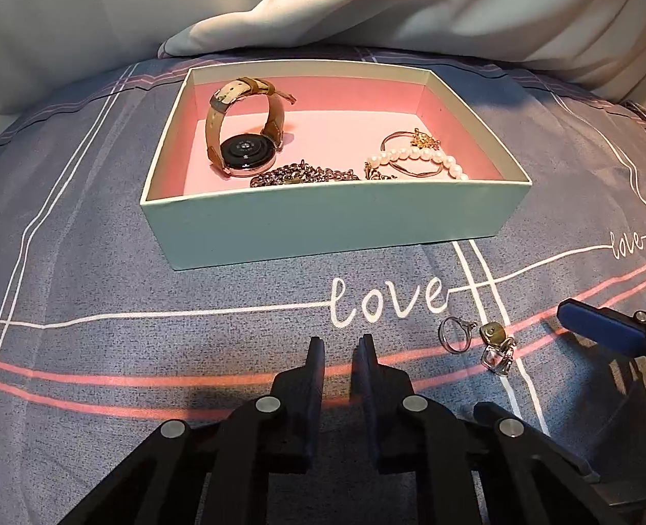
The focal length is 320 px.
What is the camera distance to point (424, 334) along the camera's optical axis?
0.140 meters

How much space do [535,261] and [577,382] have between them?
81 mm

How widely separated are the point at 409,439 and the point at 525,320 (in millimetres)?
121

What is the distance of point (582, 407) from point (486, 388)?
0.066 metres

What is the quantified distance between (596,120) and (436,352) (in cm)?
48.7

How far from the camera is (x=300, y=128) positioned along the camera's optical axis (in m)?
0.228

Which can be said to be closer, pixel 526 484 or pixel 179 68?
pixel 526 484

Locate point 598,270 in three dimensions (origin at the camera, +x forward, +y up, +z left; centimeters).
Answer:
(16.2, -0.5, -19.8)

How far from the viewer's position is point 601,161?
9.65 inches

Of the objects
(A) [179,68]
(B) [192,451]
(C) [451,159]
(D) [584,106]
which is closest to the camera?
(B) [192,451]

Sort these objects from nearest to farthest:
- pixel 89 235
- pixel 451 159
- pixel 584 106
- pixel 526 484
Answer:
pixel 526 484 → pixel 89 235 → pixel 451 159 → pixel 584 106

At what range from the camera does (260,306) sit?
0.459 ft

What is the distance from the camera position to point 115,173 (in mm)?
197

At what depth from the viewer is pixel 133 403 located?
0.109 m

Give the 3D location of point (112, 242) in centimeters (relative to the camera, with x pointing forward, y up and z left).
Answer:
(15.9, 1.2, 12.7)

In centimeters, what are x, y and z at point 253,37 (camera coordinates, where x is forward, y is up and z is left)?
(26.3, 23.5, 7.7)

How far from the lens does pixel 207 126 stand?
0.540ft

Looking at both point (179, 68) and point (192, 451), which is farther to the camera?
point (179, 68)

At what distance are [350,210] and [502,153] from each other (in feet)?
0.363

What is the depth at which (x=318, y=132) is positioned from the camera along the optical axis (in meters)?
0.227

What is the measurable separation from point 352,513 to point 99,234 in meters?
0.203

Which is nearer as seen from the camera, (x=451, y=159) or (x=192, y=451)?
(x=192, y=451)

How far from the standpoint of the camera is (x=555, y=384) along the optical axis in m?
0.124
